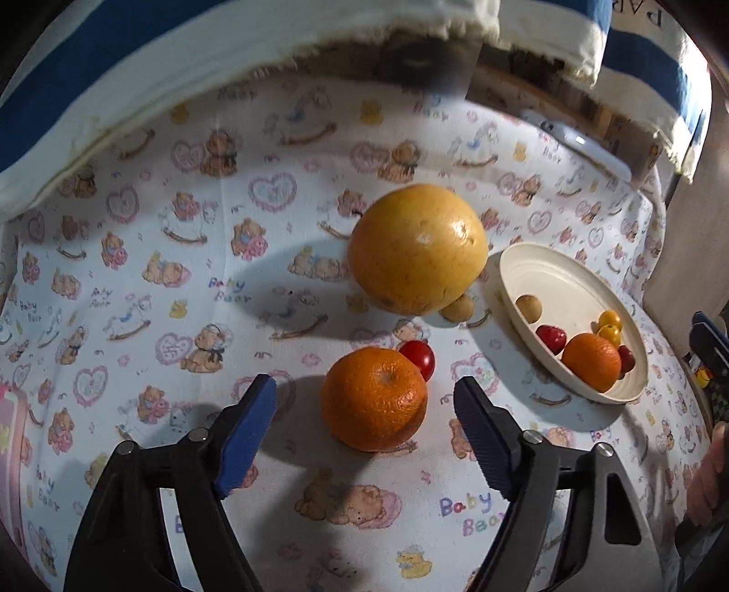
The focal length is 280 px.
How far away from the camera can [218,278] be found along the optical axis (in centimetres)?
19.6

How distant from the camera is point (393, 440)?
0.108 metres

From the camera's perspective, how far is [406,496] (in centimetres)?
11.2

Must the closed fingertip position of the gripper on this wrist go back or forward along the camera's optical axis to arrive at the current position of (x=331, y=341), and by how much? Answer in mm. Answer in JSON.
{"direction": "forward", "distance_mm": 44}

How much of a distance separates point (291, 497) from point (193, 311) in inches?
5.51

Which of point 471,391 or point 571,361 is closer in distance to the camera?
point 471,391

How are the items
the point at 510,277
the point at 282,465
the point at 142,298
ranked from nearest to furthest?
1. the point at 282,465
2. the point at 142,298
3. the point at 510,277

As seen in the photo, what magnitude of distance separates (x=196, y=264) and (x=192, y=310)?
4.6 centimetres

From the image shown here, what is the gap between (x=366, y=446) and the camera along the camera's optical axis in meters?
0.109

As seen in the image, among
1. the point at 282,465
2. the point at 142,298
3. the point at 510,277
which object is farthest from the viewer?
the point at 510,277

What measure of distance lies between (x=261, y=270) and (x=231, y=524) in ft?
0.579

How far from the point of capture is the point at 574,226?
262 millimetres

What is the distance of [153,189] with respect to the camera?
0.156 m

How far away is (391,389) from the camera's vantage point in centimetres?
11.3

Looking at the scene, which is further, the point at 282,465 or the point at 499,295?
the point at 499,295

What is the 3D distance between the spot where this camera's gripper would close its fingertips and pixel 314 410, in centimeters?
3.5

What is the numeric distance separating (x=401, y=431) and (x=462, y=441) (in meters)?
0.054

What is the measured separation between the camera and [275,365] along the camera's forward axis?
156mm

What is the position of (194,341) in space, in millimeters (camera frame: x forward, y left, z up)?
(156, 109, -24)

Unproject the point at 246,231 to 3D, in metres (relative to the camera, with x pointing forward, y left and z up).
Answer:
(0.202, 0.092, 0.057)

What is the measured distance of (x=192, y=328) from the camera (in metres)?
0.163

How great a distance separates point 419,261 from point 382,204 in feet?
0.128

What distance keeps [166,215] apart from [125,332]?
9.5 cm

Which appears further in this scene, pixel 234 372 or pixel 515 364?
pixel 515 364

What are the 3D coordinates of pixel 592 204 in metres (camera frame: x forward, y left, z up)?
(0.238, -0.279, 0.121)

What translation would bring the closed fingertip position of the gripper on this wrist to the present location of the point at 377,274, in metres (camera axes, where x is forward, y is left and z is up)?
(0.026, -0.008, 0.051)

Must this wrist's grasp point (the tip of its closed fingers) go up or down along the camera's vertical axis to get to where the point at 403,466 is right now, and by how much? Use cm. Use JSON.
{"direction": "down", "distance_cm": 4.8}
